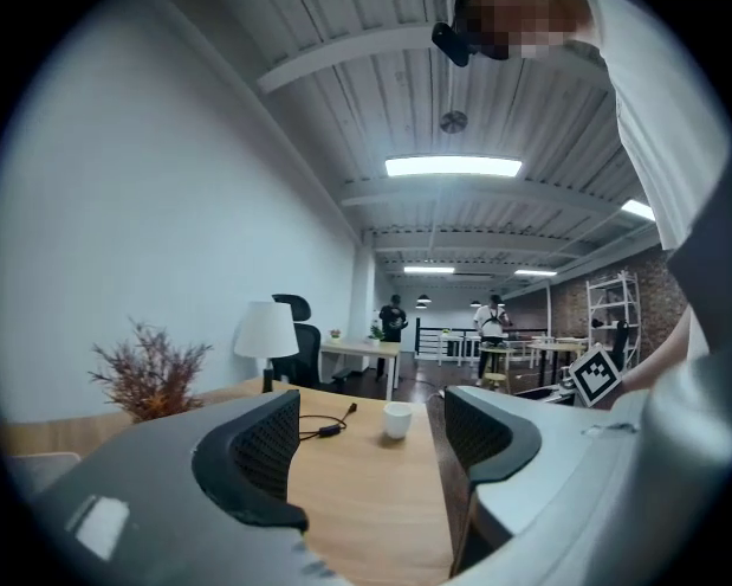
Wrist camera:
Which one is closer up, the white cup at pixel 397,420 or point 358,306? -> white cup at pixel 397,420
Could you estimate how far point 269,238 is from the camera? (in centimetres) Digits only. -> 133.8
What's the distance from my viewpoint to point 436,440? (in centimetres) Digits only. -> 123.9
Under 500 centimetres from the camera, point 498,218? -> Yes
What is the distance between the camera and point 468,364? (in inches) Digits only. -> 156.4
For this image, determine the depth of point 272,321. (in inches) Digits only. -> 20.0
